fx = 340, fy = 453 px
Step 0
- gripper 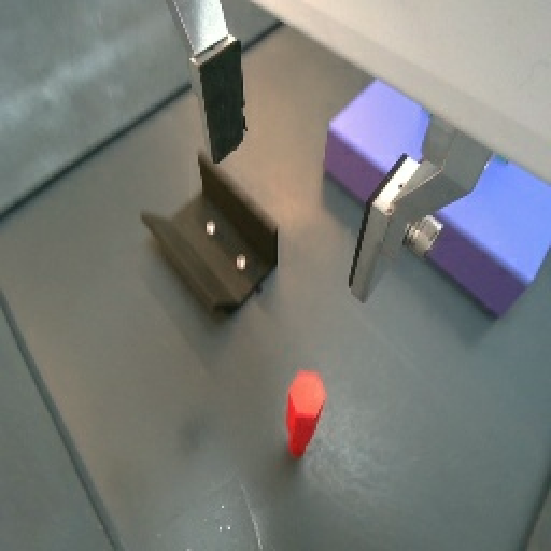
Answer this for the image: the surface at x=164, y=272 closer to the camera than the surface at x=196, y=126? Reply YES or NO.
YES.
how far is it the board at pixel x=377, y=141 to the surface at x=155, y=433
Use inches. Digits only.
12.5
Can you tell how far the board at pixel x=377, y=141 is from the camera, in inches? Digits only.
14.6
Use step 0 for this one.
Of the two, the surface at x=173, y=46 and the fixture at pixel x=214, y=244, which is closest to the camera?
fixture at pixel x=214, y=244
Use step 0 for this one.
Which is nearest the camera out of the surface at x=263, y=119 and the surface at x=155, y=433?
surface at x=155, y=433
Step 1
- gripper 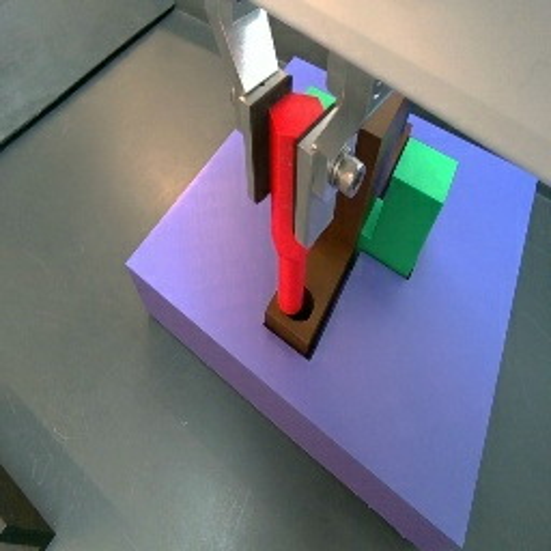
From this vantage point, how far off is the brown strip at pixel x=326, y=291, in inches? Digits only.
8.3
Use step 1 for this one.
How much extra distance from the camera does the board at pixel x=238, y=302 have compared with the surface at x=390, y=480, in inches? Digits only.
1.7
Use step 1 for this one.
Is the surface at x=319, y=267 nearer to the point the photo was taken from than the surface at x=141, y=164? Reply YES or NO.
YES.
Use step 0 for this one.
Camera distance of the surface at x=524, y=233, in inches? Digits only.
12.4
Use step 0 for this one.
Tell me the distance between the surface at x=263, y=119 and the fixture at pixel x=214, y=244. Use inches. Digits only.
7.0
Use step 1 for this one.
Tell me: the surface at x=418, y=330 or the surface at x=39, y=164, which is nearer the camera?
surface at x=418, y=330
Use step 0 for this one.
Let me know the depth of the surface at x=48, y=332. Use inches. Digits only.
13.2
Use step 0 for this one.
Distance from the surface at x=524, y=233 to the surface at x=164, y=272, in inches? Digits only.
14.1
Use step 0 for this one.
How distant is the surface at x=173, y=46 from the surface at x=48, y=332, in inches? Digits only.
13.4
